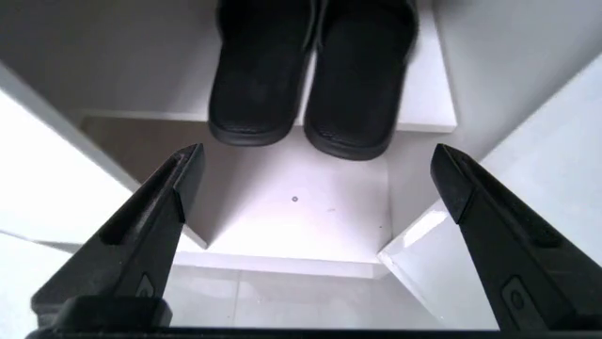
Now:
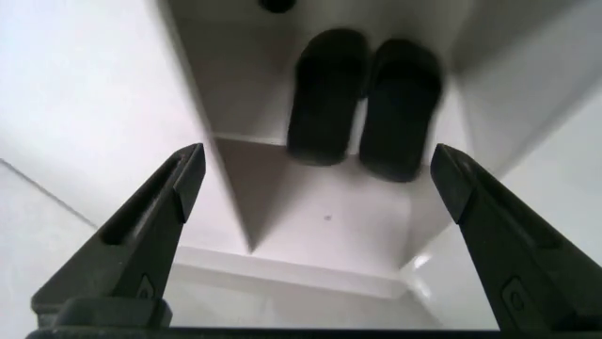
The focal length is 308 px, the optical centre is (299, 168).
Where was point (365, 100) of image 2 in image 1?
[314, 50]
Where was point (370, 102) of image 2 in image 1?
[319, 52]
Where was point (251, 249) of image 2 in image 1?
[206, 243]
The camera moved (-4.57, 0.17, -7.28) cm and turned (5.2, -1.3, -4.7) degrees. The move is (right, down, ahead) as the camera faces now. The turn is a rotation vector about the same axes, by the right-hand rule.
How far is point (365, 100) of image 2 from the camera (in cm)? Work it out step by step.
Same point in image 1: (314, 50)
Lens distortion: small
Without the rotation = (314, 50) rotated by (-5.2, 1.3, 4.7) degrees = (329, 83)
Disparity in x = 329 − 365 = -36 px
Pixels from centre = 329 − 299 = 30 px
Depth = (focal length × move right − pixels from centre × move ahead) ÷ disparity = (308 × (-4.57) − 30 × (-7.28)) ÷ (-36) = (-1407.56 − (-218.4)) ÷ (-36) = -1189.16 ÷ (-36) = 33.0 cm
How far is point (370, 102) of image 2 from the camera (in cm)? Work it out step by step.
Same point in image 1: (319, 52)
Lens distortion: small
Without the rotation = (319, 52) rotated by (-5.2, 1.3, 4.7) degrees = (333, 85)
Disparity in x = 333 − 370 = -37 px
Pixels from centre = 333 − 299 = 34 px
Depth = (focal length × move right − pixels from centre × move ahead) ÷ disparity = (308 × (-4.57) − 34 × (-7.28)) ÷ (-37) = (-1407.56 − (-247.52)) ÷ (-37) = -1160.04 ÷ (-37) = 31.4 cm
